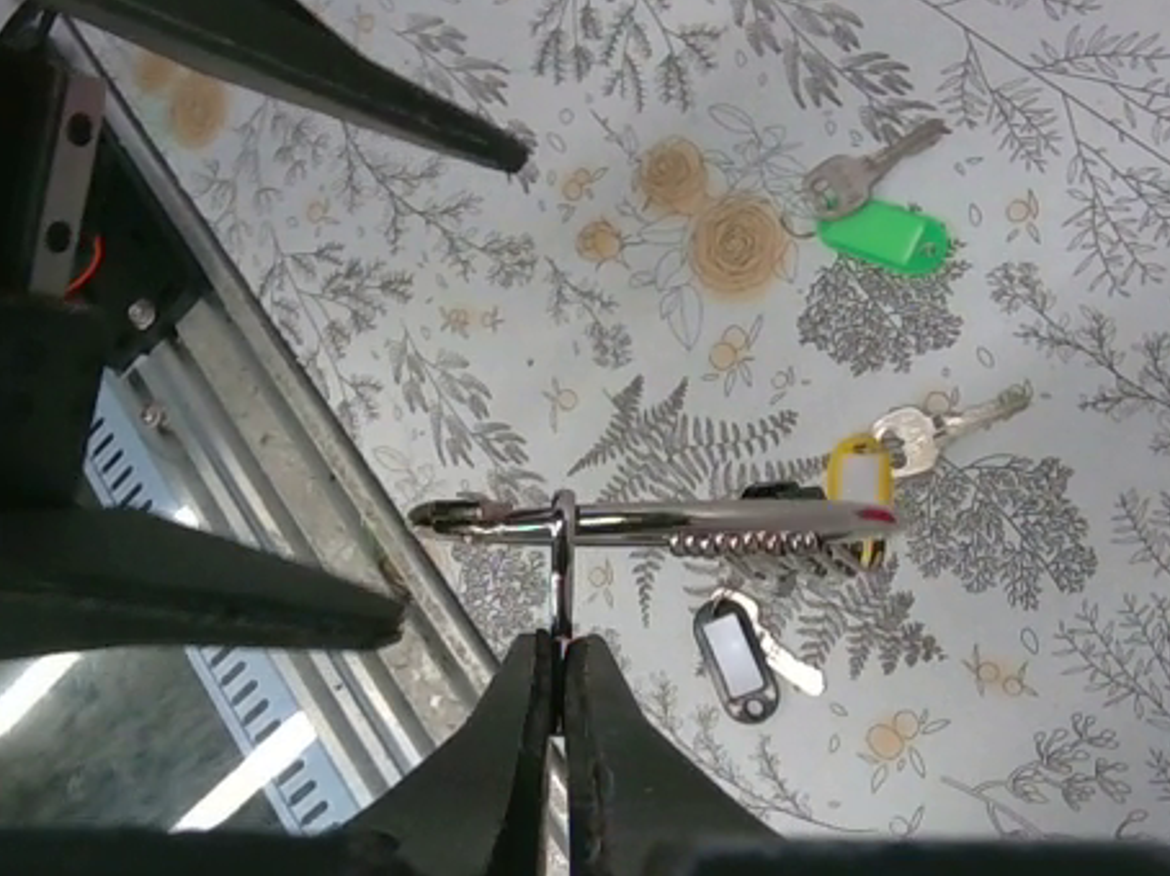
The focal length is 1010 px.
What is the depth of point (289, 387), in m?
0.469
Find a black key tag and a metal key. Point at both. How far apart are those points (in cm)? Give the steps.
Black key tag: at (733, 658), depth ≈ 38.0 cm
Metal key: at (843, 181), depth ≈ 37.1 cm
Difference across the image ≈ 18.1 cm
Depth difference = 38.0 − 37.1 = 0.9 cm
Total distance = √(difference across the image² + depth difference²) = √(18.1² + 0.9²) = 18.1 cm
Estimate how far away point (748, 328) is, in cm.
38.6
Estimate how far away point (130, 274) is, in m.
0.498
